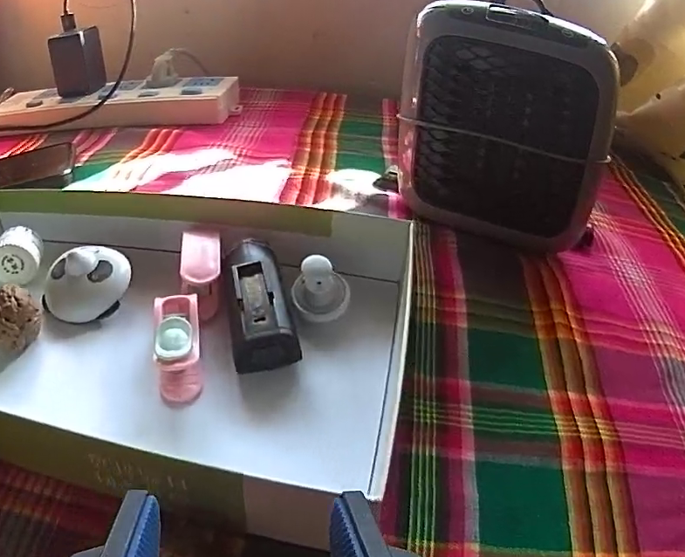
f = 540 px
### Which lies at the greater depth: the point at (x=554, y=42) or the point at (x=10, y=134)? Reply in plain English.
The point at (x=10, y=134) is more distant.

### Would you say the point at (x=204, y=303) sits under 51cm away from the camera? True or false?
True

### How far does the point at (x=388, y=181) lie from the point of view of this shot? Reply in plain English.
The point at (x=388, y=181) sits about 36.3cm away.

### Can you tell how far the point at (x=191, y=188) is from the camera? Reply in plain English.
The point at (x=191, y=188) sits about 34.0cm away.

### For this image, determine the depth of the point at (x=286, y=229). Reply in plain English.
It's roughly 25.7cm from the lens.

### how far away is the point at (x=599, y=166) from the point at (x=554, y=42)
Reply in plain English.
Roughly 6.8cm in a straight line.

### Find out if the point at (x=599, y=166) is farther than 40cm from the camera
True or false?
False

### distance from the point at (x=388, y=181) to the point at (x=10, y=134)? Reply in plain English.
I get 37.6cm.

